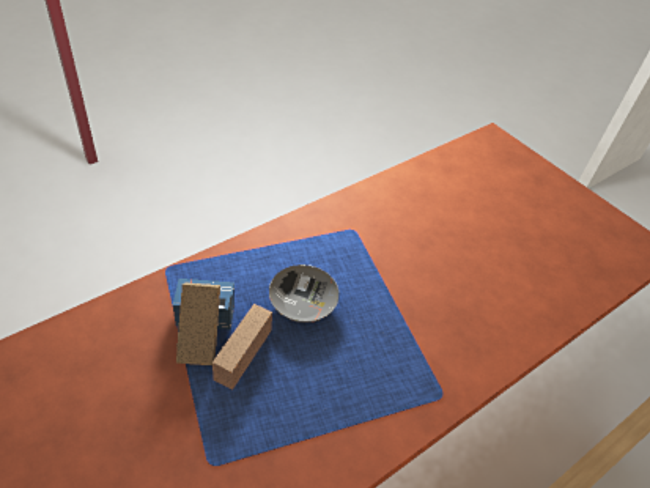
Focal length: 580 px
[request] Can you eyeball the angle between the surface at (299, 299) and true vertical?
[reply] 90°
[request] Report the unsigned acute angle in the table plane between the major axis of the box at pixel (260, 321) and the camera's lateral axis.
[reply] 65°
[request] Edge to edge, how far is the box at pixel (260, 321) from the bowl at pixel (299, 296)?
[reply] 1.8 cm
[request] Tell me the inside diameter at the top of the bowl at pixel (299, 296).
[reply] 13.3 cm
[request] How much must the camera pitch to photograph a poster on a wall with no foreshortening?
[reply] 47°
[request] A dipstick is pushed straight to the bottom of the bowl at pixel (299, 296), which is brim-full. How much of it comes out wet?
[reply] 3.4 cm
